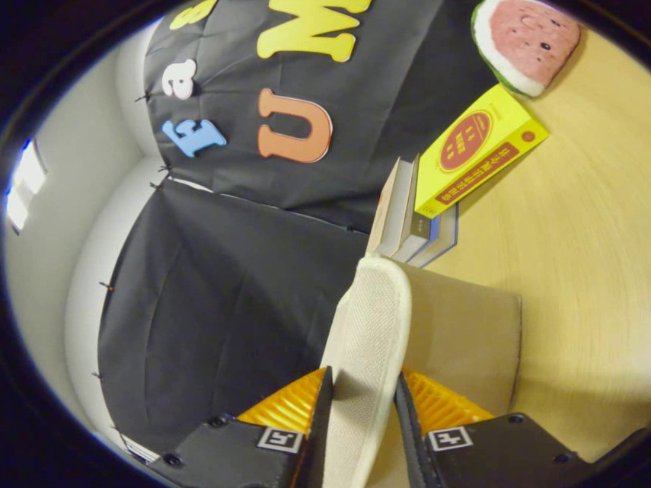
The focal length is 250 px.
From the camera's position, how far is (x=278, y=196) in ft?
3.76

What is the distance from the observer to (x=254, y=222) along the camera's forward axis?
1171 mm

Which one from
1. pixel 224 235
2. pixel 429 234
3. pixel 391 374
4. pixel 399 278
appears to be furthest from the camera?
pixel 224 235

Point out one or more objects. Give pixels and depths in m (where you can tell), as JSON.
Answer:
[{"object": "yellow book", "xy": [478, 148], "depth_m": 0.273}, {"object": "watermelon plush", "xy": [524, 41]}, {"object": "wooden table", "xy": [600, 269]}, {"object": "cream slipper-like shoe", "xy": [371, 323], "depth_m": 0.129}]

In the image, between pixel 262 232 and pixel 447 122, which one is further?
pixel 262 232

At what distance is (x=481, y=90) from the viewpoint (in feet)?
1.34

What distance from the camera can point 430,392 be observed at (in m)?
0.09

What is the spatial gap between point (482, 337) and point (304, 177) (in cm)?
94.3

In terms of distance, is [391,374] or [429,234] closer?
[391,374]

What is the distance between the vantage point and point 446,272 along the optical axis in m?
0.37

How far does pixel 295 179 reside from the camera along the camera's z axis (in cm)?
100.9

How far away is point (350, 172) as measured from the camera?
865mm

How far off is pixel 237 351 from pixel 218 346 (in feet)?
0.32

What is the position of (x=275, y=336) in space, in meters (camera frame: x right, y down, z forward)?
(-0.230, 0.442, 0.970)

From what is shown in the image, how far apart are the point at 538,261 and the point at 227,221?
4.143 feet

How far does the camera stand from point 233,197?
4.067 feet

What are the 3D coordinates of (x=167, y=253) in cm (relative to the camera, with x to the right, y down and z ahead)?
(-89.9, 4.4, 115.9)

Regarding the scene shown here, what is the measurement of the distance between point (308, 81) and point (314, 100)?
8.0 centimetres
